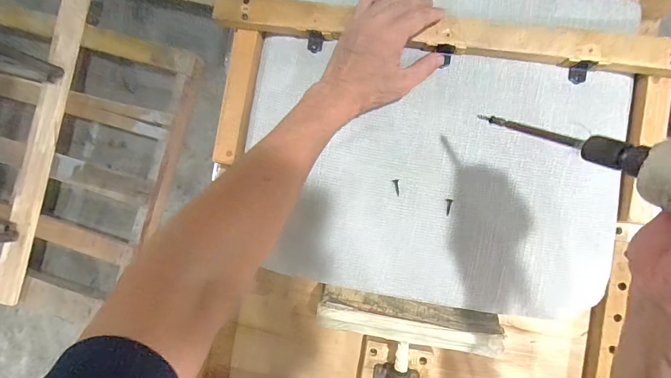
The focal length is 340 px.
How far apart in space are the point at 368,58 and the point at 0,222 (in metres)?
1.573

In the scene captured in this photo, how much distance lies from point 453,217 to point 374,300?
135 millimetres

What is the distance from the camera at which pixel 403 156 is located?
1.275 ft

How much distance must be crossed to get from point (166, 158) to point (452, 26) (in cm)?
108.7

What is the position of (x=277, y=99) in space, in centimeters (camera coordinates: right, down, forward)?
(-6.9, -10.6, 40.7)

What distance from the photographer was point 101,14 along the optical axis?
1.211 metres

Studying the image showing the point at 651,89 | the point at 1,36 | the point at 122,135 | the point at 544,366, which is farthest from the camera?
the point at 1,36

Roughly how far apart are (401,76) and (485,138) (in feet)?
0.390

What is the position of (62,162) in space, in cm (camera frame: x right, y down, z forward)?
(-93.6, -9.3, 117.4)

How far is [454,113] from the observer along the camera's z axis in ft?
1.272

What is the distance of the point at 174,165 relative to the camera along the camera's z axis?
3.985 feet

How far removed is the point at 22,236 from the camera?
1149 mm

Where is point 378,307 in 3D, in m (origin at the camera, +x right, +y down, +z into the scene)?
(0.051, 0.139, 0.401)

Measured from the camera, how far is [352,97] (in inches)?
13.96

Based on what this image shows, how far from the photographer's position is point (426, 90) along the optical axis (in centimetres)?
39.1

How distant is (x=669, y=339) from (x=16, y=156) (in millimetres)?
1891

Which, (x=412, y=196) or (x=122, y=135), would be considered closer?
(x=412, y=196)

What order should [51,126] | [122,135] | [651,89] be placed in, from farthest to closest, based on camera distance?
[122,135]
[51,126]
[651,89]

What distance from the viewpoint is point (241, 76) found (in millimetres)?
417

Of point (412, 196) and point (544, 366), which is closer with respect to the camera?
point (412, 196)

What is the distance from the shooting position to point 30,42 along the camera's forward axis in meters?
1.705

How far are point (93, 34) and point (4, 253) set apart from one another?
806 mm

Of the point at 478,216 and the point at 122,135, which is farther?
the point at 122,135
